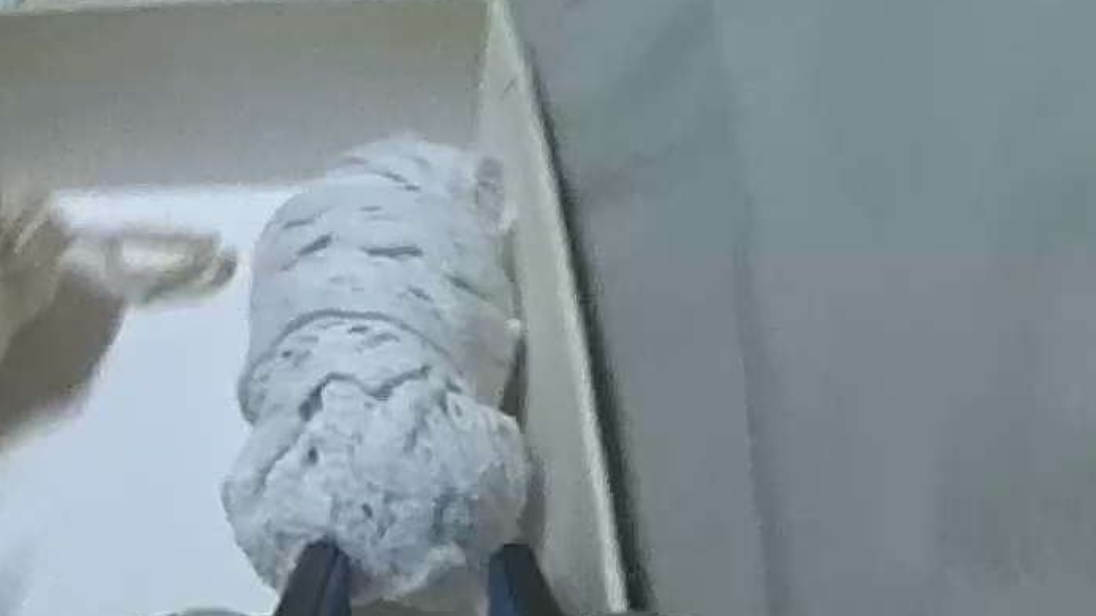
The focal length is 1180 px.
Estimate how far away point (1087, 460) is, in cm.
10.6
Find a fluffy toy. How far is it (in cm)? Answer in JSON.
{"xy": [372, 355], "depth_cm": 15.4}
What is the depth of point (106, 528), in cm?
19.8
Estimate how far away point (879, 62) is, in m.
0.150
